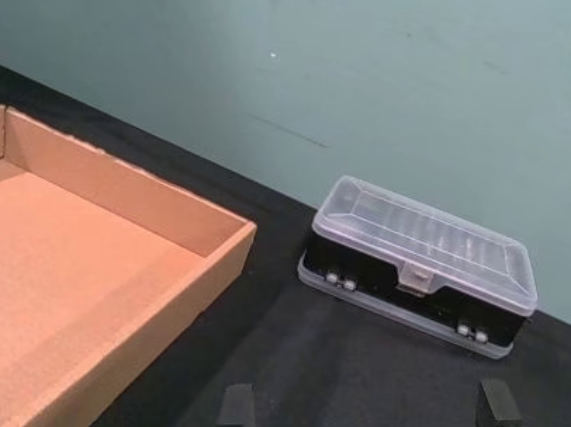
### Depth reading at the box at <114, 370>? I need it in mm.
Approx. 242 mm

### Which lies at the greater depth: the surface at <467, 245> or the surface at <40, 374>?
The surface at <467, 245>

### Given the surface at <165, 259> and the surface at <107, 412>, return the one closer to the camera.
The surface at <107, 412>

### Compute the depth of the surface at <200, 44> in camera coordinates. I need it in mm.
Approx. 771 mm

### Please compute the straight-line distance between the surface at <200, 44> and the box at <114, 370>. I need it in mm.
Approx. 609 mm

